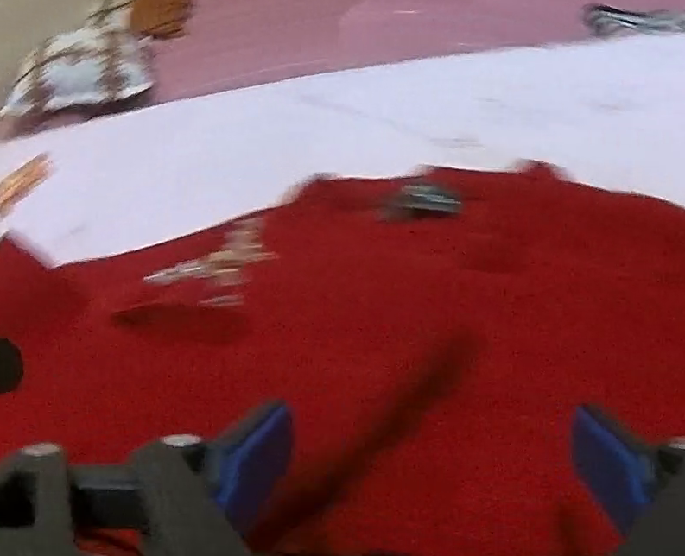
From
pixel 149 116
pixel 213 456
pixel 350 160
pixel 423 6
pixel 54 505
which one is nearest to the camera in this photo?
pixel 54 505

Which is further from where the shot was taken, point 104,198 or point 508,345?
point 104,198

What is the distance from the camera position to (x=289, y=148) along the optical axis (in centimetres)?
41.6

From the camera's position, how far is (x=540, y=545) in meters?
0.164

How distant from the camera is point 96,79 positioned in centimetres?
136.2

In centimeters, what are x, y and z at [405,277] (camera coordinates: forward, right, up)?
(27.4, 2.7, 0.0)

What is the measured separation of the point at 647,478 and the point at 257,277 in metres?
0.240

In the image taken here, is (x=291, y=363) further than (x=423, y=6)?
No

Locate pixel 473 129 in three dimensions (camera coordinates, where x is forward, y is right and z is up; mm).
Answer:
(371, 77, 89)

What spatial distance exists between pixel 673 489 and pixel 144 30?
193.2cm

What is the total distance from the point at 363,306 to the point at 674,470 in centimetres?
18.3

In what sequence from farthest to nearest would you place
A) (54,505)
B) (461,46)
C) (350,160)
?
(461,46), (350,160), (54,505)

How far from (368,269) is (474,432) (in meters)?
0.105

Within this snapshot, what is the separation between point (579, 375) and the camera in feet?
0.676

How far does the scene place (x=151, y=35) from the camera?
68.72 inches

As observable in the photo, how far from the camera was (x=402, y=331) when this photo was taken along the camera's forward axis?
0.243 m

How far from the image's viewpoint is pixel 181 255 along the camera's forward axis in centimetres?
34.8

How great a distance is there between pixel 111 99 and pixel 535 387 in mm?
1370

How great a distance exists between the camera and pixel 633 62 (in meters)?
0.389

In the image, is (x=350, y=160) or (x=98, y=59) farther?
(x=98, y=59)

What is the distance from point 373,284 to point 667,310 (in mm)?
122

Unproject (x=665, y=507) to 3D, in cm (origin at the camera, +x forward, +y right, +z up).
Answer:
(7.1, 4.0, -3.0)

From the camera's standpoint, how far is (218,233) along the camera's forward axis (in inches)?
13.94
